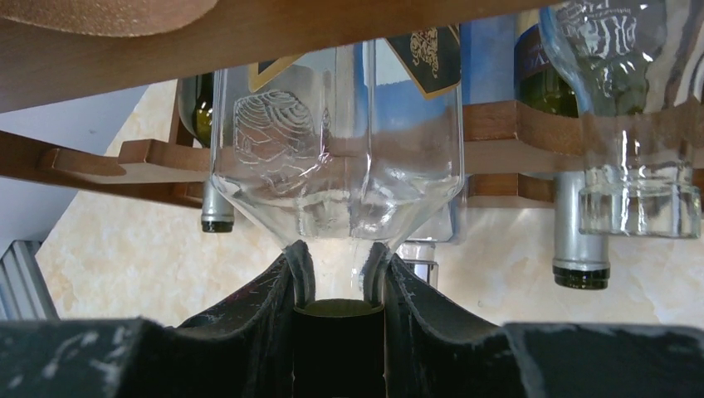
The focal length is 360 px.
Query: Quick one: depth of point column 253, row 365? Use a full sentence.
Result: In this image, the depth of point column 253, row 365 is roughly 2.7 in.
Query: Camera-to-point column 103, row 274 range? Use a full sentence.
Result: Along the camera's viewing axis, point column 103, row 274 is 17.4 in out.
Query: Would you say point column 686, row 233 lies more than 8.4 in from where the camera is? Reply YES or NO.
Result: NO
Query: Could you work out the distance between point column 605, row 129 and point column 603, row 303? Reply in plain English.
Result: Straight-line distance, point column 605, row 129 to point column 603, row 303: 6.5 in.
